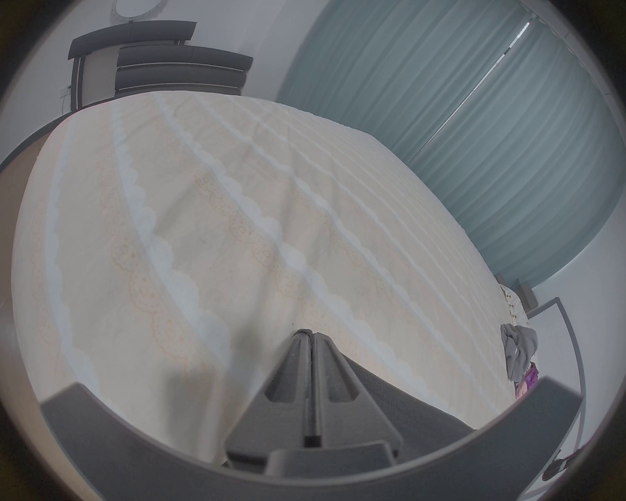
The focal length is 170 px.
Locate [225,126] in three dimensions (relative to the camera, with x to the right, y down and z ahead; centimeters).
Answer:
(-13.0, -18.7, 20.1)

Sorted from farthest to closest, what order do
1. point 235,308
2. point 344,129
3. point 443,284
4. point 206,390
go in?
point 344,129
point 443,284
point 235,308
point 206,390

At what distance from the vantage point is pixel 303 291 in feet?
0.398

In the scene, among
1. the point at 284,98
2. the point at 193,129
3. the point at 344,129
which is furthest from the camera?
the point at 284,98

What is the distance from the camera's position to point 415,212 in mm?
372

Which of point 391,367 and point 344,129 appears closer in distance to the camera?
point 391,367

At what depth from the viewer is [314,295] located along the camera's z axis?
4.89 inches

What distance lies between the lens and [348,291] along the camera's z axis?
0.141m

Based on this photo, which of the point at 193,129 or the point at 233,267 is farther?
the point at 193,129

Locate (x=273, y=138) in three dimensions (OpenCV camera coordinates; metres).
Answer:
(-0.063, -0.181, 0.238)

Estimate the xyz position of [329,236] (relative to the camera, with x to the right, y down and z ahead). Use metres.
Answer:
(0.016, -0.014, 0.166)

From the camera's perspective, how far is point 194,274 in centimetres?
9.0

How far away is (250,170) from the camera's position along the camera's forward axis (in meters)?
0.166

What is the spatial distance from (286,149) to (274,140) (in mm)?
30

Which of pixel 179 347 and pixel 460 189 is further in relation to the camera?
pixel 460 189

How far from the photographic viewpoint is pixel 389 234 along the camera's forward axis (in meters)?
0.232

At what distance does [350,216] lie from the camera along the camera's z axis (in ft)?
0.677

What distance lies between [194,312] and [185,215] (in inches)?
2.77

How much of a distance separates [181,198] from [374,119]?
1639 mm

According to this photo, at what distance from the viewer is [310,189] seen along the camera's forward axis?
0.641 feet

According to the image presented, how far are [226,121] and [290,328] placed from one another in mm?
302

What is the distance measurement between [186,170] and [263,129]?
18.3 cm

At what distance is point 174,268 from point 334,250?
0.128 metres
